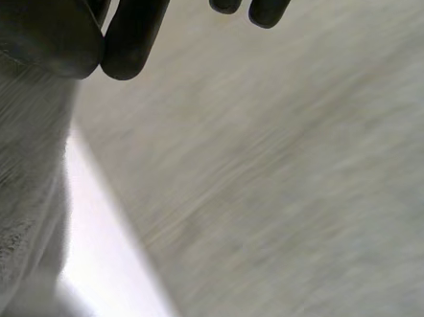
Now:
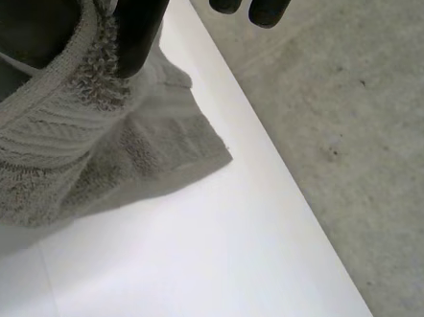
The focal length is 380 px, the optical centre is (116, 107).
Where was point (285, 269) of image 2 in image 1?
out of view
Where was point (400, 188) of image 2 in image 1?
out of view
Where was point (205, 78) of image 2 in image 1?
[98, 267]
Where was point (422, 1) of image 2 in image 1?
[296, 180]
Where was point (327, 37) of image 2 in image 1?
[222, 214]
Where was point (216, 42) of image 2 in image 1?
[122, 216]
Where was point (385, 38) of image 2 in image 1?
[272, 216]
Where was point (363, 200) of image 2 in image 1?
out of view
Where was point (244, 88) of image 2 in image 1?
[150, 267]
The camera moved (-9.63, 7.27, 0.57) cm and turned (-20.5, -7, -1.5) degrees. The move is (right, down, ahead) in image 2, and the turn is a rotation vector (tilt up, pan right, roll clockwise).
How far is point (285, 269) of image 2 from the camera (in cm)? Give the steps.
Same point in image 1: out of view, so can't triangulate
Depth by eye ≈ 42.8 cm
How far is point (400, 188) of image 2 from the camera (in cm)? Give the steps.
Same point in image 1: out of view, so can't triangulate
Depth by eye ≈ 54.4 cm
